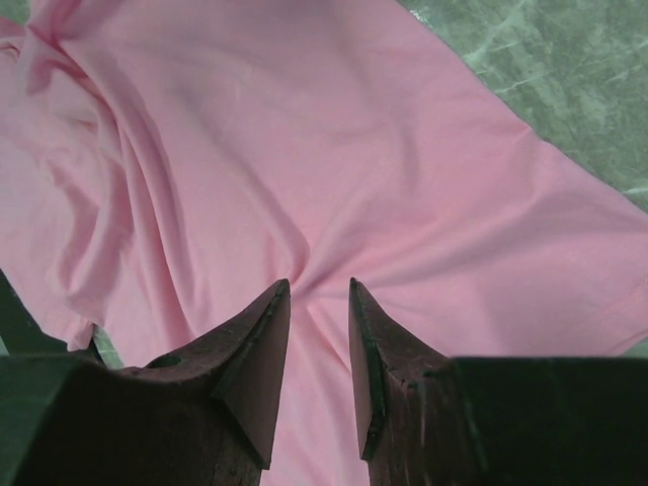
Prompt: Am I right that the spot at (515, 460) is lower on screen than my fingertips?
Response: yes

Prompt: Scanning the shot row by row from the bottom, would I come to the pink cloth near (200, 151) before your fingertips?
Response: no

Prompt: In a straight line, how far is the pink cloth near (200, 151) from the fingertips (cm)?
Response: 21.3 centimeters

